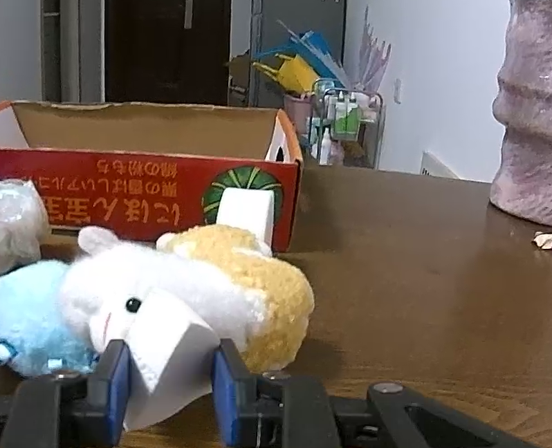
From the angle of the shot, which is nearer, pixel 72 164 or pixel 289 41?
pixel 72 164

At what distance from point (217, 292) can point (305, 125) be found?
237.7 cm

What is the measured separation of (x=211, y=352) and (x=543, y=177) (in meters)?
0.494

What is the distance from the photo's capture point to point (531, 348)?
298 mm

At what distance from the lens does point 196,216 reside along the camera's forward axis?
37.6cm

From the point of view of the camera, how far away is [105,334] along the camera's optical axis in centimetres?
18.0

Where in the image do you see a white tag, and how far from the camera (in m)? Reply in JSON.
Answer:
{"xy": [170, 366], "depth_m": 0.127}

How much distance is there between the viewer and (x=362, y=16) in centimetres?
245.4

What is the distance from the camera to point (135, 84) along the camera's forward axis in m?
4.674

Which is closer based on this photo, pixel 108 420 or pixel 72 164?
pixel 108 420

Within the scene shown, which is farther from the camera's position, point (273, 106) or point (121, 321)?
point (273, 106)

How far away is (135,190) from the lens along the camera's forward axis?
1.197 ft

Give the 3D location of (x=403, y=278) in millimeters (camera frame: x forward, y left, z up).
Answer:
(374, -96, -39)

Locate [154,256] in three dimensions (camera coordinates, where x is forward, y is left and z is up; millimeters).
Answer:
(209, 50, -13)

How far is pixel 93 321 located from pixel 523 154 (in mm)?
493

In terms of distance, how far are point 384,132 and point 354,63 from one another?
766 mm

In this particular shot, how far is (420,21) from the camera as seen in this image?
159.0cm

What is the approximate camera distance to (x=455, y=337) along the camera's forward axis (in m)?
0.305
